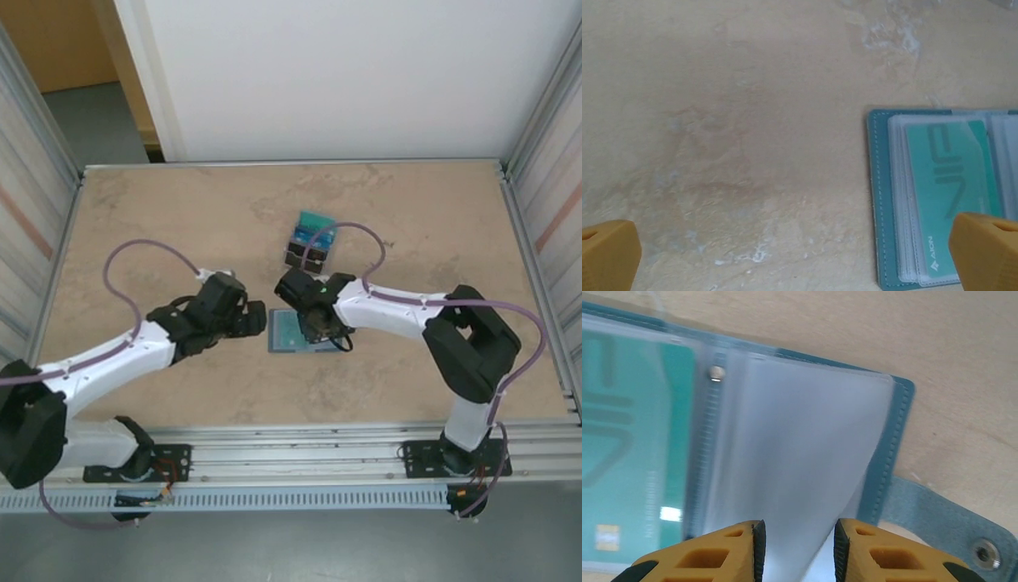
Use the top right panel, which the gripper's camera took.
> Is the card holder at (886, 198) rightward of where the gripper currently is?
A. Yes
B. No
A
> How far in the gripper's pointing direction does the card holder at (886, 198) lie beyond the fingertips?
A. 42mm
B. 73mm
B
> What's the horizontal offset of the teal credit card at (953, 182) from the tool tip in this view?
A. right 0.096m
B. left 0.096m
A
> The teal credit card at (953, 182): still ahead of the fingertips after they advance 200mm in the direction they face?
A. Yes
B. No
B
